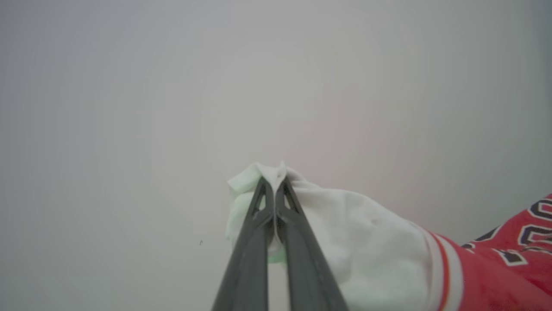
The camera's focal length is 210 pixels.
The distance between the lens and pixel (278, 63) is 38.3 cm.
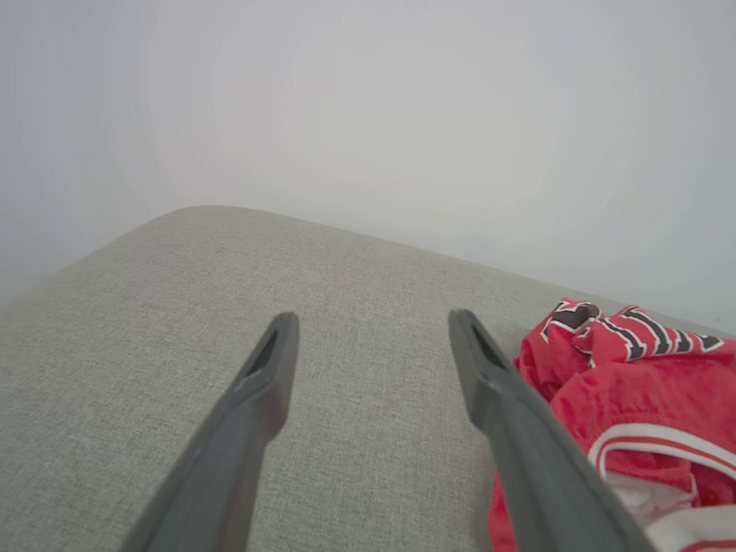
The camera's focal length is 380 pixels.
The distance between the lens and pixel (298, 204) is 65.0 cm.
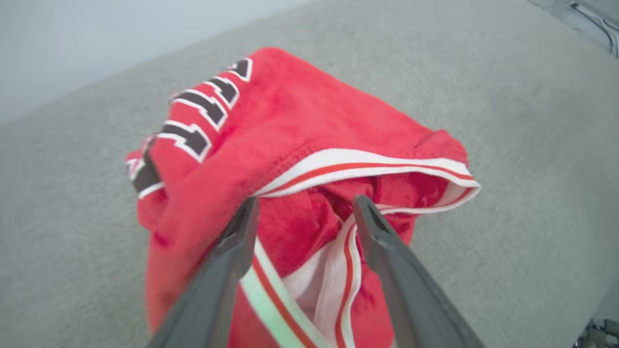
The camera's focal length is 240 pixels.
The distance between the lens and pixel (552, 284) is 18.6 cm.
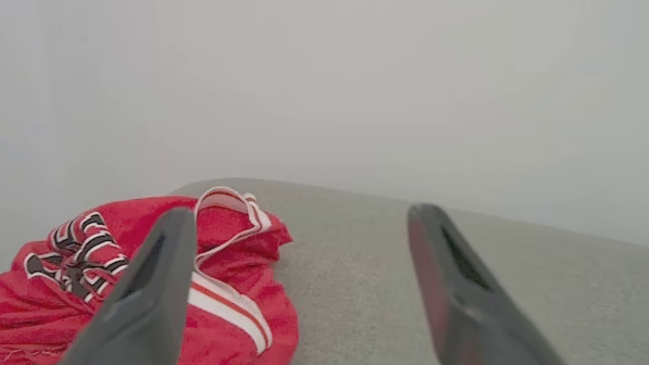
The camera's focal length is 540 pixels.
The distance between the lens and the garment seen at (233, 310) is 27.1 cm.
